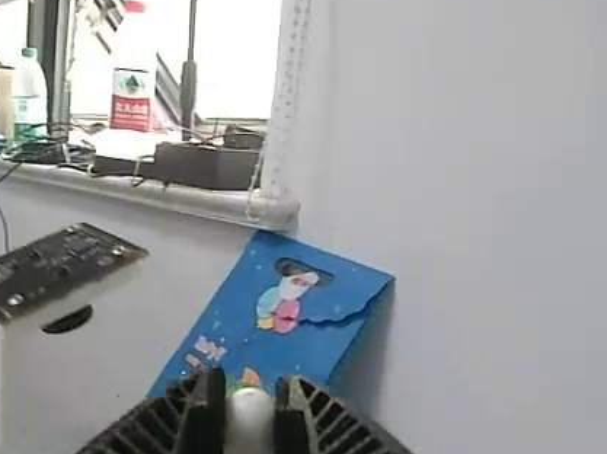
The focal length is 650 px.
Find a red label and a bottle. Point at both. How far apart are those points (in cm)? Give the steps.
Red label: at (128, 111), depth ~ 100.0 cm
Bottle: at (134, 47), depth ~ 99.2 cm
Difference in the image plane ~ 9.5 cm
Depth difference = 100.0 - 99.2 = 0.8 cm
Distance = sqrt(difference in the image plane**2 + depth difference**2) = sqrt(9.5**2 + 0.8**2) = 9.5 cm
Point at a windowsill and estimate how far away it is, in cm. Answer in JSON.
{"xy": [258, 213], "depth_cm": 69.4}
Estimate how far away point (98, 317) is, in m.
1.003
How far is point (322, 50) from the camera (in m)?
0.665
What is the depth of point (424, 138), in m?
0.579
